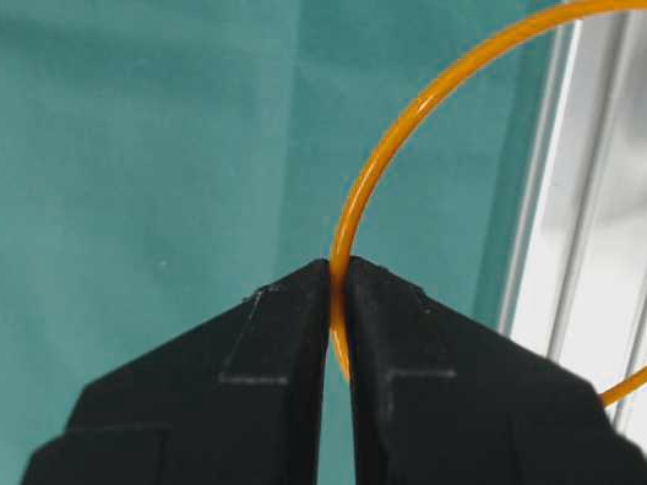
A string stretched from the surface at (x=566, y=72) to the surface at (x=532, y=276) would measure 7.2 cm.
The surface at (x=189, y=15) is at a depth of 27.9 cm.
From where the picture was taken, the surface at (x=532, y=276) is about 27.9 cm away.
The distance between the lens and the surface at (x=235, y=332) is 10.0 cm.
The surface at (x=253, y=37) is at a depth of 28.1 cm.
The depth of the surface at (x=159, y=146) is 29.8 cm.
